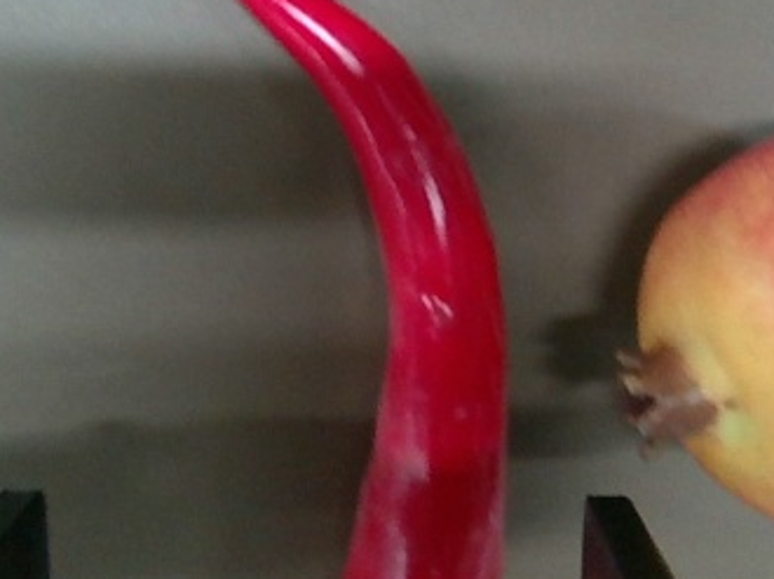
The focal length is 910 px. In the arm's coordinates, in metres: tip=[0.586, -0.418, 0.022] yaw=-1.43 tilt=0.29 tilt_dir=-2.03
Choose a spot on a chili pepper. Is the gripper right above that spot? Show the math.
Chili pepper: at (423, 575)
Spot straight below the gripper: (293, 431)
Gap right in the picture ~ 0.020 m
Gap up in the picture ~ -0.021 m
Picture right, in the arm's axes = (cos(yaw), sin(yaw)) = (cos(-1.43), sin(-1.43)) = (0.140, -0.990)
Picture up, in the arm's axes = (-sin(yaw), cos(yaw)) = (0.990, 0.140)
Move = gap right * picture right + gap up * picture up = 0.020 * (0.140, -0.990) + (-0.021) * (0.990, 0.140) = (-0.018, -0.023) m
Goal = tip + move = (0.586, -0.418) + (-0.018, -0.023) = (0.568, -0.441) m
Length of the move = sqrt((-0.018)**2 + (-0.023)**2) = 0.029 m
Lined up (within 0.02 m)? 0.029 >= 0.02, so no
